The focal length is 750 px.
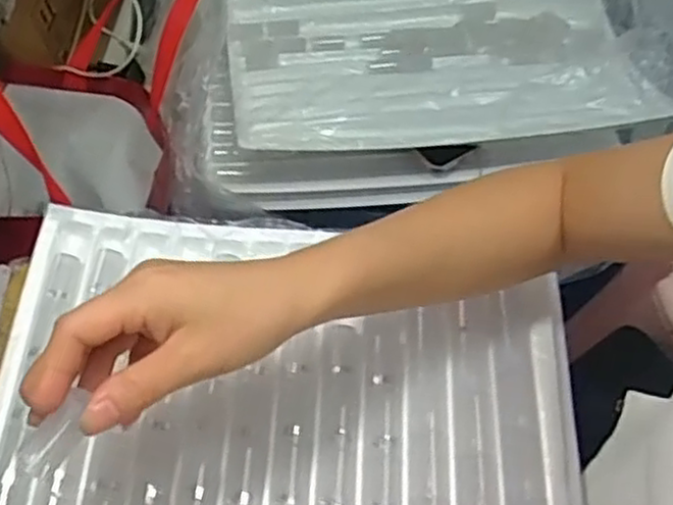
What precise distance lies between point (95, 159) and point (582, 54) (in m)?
0.585

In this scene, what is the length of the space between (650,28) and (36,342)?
73.2cm

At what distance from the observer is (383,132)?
2.507 ft

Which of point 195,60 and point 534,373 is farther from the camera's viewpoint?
point 195,60

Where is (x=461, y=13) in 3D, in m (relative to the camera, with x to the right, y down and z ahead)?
(0.150, -0.289, 0.917)

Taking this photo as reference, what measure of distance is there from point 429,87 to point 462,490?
50.9 centimetres

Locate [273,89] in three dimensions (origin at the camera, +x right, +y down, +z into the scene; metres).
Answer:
(-0.070, -0.182, 0.831)

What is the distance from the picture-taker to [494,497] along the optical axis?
44.2 cm

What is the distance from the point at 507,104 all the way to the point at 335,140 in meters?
0.201

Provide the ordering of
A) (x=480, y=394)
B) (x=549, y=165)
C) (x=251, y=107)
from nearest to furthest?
(x=549, y=165)
(x=480, y=394)
(x=251, y=107)

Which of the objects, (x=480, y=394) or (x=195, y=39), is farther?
(x=195, y=39)

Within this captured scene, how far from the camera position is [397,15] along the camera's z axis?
908mm

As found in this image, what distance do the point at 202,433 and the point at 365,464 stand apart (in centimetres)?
9.7

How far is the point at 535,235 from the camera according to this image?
0.400 m

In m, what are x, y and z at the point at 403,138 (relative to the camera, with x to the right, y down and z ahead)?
(0.067, -0.115, 0.761)

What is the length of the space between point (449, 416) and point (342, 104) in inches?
17.15

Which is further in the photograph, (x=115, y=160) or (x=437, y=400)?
(x=115, y=160)

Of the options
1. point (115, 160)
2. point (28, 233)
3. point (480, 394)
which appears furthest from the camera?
point (115, 160)

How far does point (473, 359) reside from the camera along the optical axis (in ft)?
1.557

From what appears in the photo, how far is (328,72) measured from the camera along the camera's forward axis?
0.856m

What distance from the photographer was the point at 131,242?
51.3 centimetres

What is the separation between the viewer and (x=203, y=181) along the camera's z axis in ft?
2.552

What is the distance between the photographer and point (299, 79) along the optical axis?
84.5cm
